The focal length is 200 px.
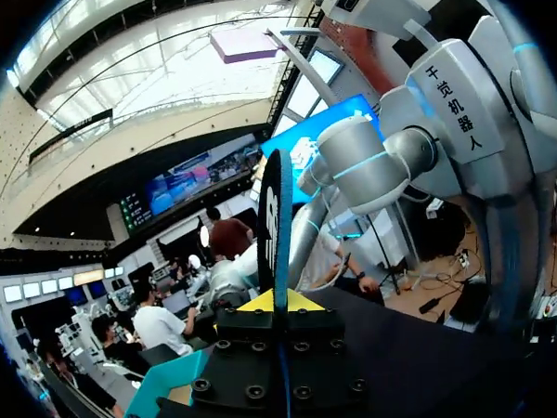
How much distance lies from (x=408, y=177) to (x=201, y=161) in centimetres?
716.9

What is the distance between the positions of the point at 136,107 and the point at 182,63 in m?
1.890

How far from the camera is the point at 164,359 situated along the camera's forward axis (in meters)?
0.876

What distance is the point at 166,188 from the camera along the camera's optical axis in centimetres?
624.7

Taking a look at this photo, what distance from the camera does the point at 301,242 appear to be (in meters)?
0.589

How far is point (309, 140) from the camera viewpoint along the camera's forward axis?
1564 millimetres

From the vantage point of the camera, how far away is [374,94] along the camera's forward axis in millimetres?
1933

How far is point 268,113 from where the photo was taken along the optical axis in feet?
20.751

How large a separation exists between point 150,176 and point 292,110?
5.423 meters

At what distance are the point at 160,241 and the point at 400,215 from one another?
24.929 feet

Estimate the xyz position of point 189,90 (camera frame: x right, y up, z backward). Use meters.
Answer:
(-2.530, 3.367, -4.427)

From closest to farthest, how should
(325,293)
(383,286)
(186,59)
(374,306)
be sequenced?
(374,306) < (325,293) < (383,286) < (186,59)

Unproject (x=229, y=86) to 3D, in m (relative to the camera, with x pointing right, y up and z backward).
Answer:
(-1.453, 3.597, -4.857)

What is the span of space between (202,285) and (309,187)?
12.015ft

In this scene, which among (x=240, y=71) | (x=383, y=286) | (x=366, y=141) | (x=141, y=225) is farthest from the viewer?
(x=141, y=225)

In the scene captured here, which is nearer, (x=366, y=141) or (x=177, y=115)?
(x=366, y=141)

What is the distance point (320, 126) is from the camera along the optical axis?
1.530 metres

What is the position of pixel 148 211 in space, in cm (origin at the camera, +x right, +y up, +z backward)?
(-475.2, -5.2, -608.3)

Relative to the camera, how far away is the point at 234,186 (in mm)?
7297

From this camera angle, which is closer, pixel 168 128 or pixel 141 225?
pixel 168 128

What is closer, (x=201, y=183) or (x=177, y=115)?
(x=177, y=115)

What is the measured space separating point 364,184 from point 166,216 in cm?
756.9

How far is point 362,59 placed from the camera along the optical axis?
170.5 cm
